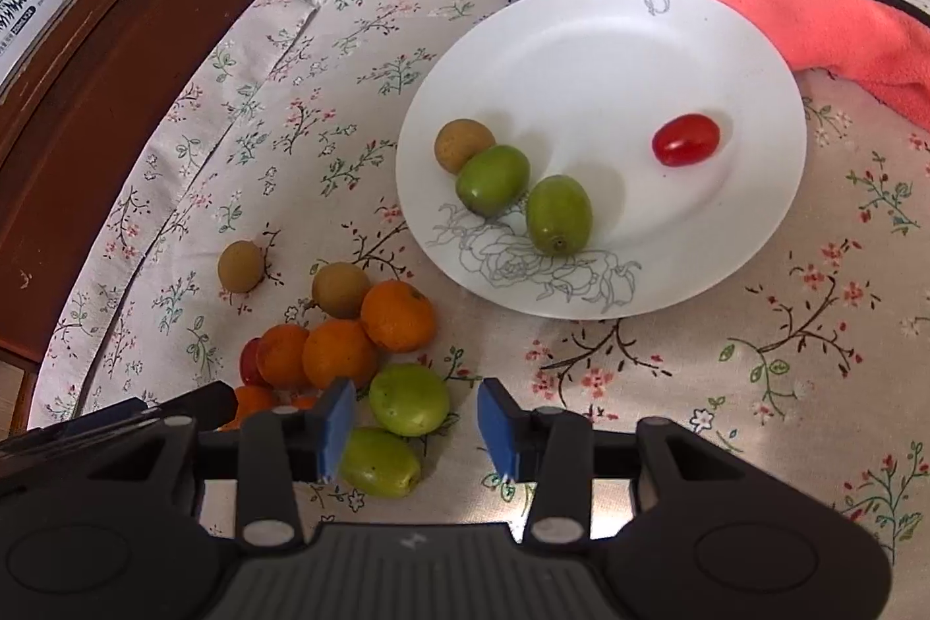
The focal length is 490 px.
What gripper opening do I need for the green fruit at (493, 176)? I need it in mm. Use a full sentence.
The width across the green fruit at (493, 176) works out to 34 mm.
Give the depth of the green fruit at (493, 176) relative to the camera. I need it in mm. Use a full sentence.
In camera coordinates, the green fruit at (493, 176) has a depth of 204 mm.
How far back from the lens is the cherry tomato at (687, 140)? I need it in mm. Use a full sentence.
The camera sees the cherry tomato at (687, 140) at a depth of 172 mm.
what depth is the white plate at (574, 75) at
I need it in mm. Use a full sentence.
The white plate at (574, 75) lies at roughly 233 mm from the camera.
